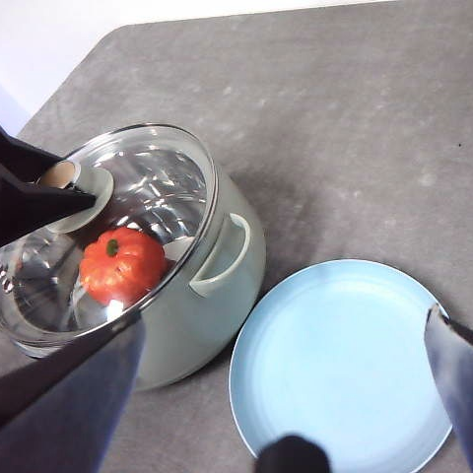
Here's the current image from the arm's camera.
How far must the jaws travel forward to reach the level of the blue plate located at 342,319, in millimetres? Use a full sentence.
In the gripper's forward direction, the gap from the tips to the blue plate measures 248 mm.
What is the Euclidean distance from the gripper fingertips to the orange pumpkin, in millimetres? Use a full sentence.
The gap between the jaw tips and the orange pumpkin is about 315 mm.
Tell me whether the jaws would still fall short of the lid located at 163,191 once pushed 500 mm along their axis. Yes or no?
No
The gripper needs to line up with the blue plate; what side-to-side move does that take, in millimetres? Use a full sentence.
For the fingers to line up with the blue plate, the hand should shift 54 mm to the right.
